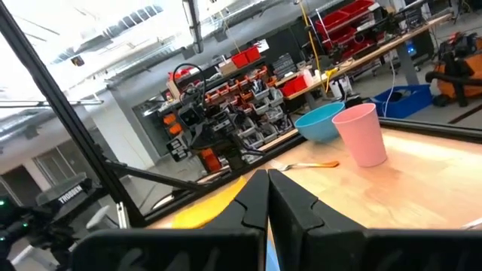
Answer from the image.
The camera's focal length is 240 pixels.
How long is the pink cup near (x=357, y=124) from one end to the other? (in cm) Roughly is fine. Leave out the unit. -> 12
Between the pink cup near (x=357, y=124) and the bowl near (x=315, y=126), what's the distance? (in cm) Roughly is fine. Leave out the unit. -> 22
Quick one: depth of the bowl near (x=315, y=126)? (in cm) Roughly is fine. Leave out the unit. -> 65
